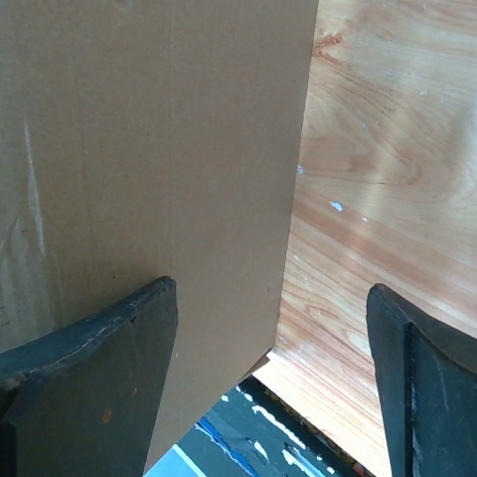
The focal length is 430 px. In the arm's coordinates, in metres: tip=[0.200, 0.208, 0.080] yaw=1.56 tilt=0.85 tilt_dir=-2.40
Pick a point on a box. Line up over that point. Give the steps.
Box: pixel (85, 128)
Where the gripper would land: (364, 240)
Gap right in the picture ≈ -0.016 m
Gap up in the picture ≈ 0.056 m
Picture right, in the arm's axes = (cos(yaw), sin(yaw)) = (cos(1.56), sin(1.56)) = (0.011, 1.000)
Picture up, in the arm's axes = (-sin(yaw), cos(yaw)) = (-1.000, 0.011)
Move = gap right * picture right + gap up * picture up = -0.016 * (0.011, 1.000) + 0.056 * (-1.000, 0.011) = (-0.056, -0.015) m
Target = tip + move = (0.200, 0.208) + (-0.056, -0.015) = (0.144, 0.193) m
Length of the move = sqrt((-0.056)^2 + (-0.015)^2) = 0.058 m
Already lined up (within 0.02 m)? 0.058 >= 0.02, so no
